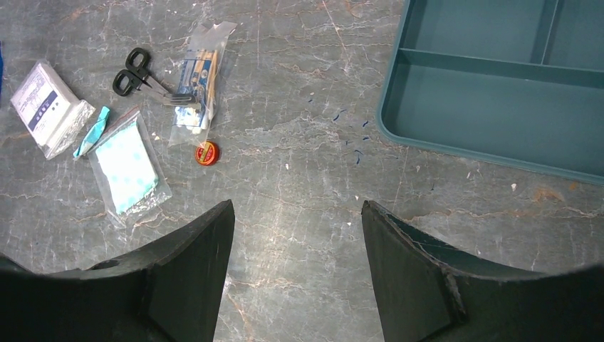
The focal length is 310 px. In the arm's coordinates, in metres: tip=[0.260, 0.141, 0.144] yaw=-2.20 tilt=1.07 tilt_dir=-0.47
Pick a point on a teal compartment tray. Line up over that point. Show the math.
Teal compartment tray: pixel (493, 94)
Going straight down, the gripper lands at: (342, 213)
Error right in the picture ≈ 0.129 m
Error up in the picture ≈ 0.095 m
Picture right, in the arm's axes = (cos(yaw), sin(yaw)) = (cos(-2.20), sin(-2.20)) = (-0.589, -0.808)
Picture up, in the arm's axes = (-sin(yaw), cos(yaw)) = (0.808, -0.589)
Move = error right × picture right + error up × picture up = 0.129 × (-0.589, -0.808) + 0.095 × (0.808, -0.589) = (0.001, -0.160) m
Goal = tip + move = (0.260, 0.141) + (0.001, -0.160) = (0.261, -0.019) m
Length of the move = √(0.001² + (-0.160)²) = 0.160 m
Already lined up (within 0.02 m)? 0.160 ≥ 0.02, so no
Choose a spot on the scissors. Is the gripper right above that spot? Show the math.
Scissors: pixel (134, 74)
Going straight down, the gripper lands at: (342, 213)
Error right in the picture ≈ -0.240 m
Error up in the picture ≈ 0.164 m
Picture right, in the arm's axes = (cos(yaw), sin(yaw)) = (cos(-2.20), sin(-2.20)) = (-0.589, -0.808)
Picture up, in the arm's axes = (-sin(yaw), cos(yaw)) = (0.808, -0.589)
Move = error right × picture right + error up × picture up = -0.240 × (-0.589, -0.808) + 0.164 × (0.808, -0.589) = (0.274, 0.097) m
Goal = tip + move = (0.260, 0.141) + (0.274, 0.097) = (0.534, 0.238) m
Length of the move = √(0.274² + 0.097²) = 0.291 m
Lined up (within 0.02 m)? 0.291 ≥ 0.02, so no
